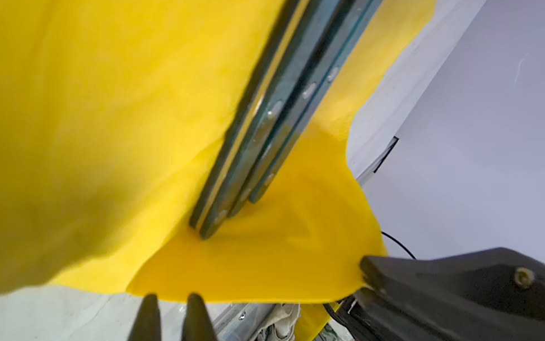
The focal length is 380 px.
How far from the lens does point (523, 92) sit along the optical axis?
25.00 inches

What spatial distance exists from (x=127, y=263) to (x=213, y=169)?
0.04 meters

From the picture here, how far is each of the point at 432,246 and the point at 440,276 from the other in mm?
692

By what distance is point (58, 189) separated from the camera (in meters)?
0.07

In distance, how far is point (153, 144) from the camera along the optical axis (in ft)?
0.28

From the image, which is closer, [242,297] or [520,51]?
[242,297]

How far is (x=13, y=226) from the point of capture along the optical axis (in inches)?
2.51

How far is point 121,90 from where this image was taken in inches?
2.54

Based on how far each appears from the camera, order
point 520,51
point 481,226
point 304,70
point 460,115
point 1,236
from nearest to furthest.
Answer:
point 1,236 → point 304,70 → point 520,51 → point 460,115 → point 481,226

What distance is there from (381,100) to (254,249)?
0.24 meters

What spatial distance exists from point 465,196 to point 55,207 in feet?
2.47

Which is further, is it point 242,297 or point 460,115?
point 460,115

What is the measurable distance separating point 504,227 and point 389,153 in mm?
188

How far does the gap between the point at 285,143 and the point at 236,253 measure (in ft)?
0.14

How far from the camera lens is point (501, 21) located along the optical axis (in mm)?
604

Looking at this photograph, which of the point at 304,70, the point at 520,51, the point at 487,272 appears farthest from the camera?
the point at 520,51

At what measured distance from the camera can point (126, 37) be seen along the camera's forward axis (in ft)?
0.19

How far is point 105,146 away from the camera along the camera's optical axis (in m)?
0.07

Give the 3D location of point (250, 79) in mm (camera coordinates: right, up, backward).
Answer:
(-7, 25, -109)

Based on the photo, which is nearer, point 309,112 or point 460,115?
point 309,112

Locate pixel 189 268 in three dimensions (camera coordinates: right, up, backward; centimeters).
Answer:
(-2.9, -3.1, -13.3)

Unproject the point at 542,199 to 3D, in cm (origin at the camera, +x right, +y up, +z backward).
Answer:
(37.9, -2.8, -68.5)

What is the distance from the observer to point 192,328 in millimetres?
85
